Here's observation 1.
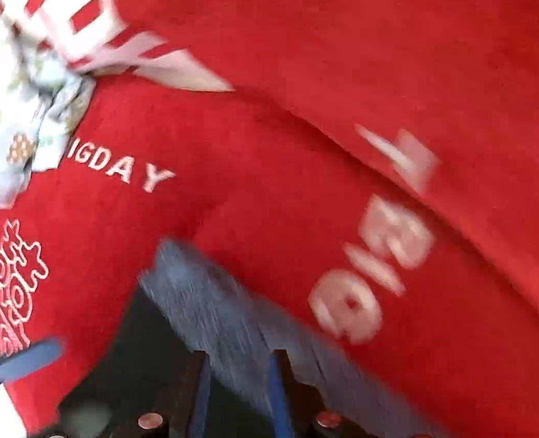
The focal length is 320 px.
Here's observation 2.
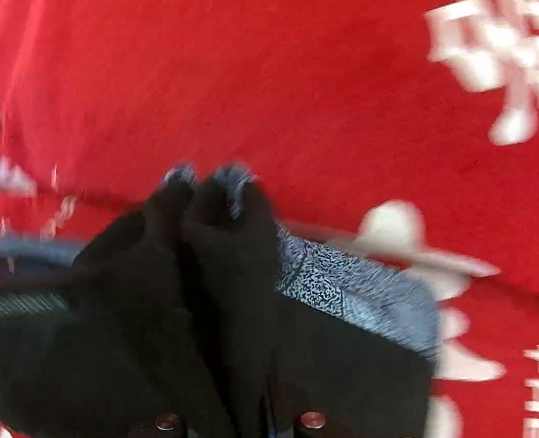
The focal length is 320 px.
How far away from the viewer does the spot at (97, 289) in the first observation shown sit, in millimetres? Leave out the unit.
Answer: 243
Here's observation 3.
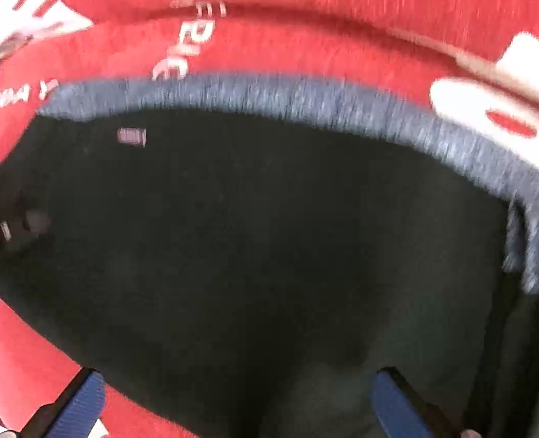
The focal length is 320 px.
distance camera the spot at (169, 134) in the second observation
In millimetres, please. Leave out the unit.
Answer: 317
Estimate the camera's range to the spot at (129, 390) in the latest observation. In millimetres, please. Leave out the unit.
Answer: 147
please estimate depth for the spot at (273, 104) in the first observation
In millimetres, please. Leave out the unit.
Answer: 219
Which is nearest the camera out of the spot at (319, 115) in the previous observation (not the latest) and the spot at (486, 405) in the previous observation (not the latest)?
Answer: spot at (486, 405) in the previous observation (not the latest)
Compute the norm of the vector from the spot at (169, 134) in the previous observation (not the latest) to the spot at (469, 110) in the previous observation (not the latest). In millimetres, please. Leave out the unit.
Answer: 289
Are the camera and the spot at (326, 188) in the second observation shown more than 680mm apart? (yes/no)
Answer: no
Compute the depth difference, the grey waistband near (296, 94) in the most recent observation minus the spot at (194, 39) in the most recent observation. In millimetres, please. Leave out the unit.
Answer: -79
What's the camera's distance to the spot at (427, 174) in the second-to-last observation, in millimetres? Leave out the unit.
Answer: 249
